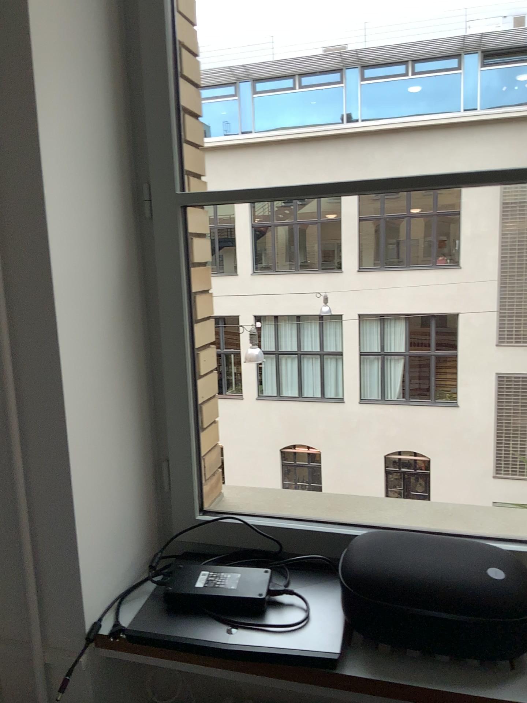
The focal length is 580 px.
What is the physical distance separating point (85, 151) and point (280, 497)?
3.12 feet

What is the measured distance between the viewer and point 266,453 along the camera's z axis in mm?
2471

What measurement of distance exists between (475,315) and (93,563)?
1850 mm

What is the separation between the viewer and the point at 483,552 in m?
1.03

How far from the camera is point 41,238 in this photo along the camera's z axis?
967 millimetres

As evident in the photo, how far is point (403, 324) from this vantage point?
263cm

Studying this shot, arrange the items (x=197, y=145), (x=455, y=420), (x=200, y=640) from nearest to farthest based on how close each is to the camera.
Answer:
(x=200, y=640) → (x=197, y=145) → (x=455, y=420)

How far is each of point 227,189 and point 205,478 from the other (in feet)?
2.56

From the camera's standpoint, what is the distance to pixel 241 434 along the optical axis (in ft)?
8.84

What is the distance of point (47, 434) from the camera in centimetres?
103

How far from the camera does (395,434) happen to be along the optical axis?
2.61 metres

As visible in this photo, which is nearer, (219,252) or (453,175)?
(453,175)

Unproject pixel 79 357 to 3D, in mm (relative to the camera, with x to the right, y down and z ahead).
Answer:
(-330, 24, 1054)

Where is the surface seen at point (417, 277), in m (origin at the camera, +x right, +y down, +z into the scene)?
(0.64, -0.27, 2.39)

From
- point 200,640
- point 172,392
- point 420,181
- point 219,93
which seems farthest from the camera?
point 219,93

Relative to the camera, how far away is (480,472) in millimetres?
2496

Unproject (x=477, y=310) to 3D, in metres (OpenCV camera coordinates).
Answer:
(0.88, -0.14, 2.39)

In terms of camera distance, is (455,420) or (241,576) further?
(455,420)

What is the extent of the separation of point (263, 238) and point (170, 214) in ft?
10.4

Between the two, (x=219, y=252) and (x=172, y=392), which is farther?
(x=219, y=252)

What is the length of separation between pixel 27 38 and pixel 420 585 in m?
1.09

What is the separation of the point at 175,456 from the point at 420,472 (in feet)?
3.30

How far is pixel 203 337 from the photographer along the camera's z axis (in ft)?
5.08
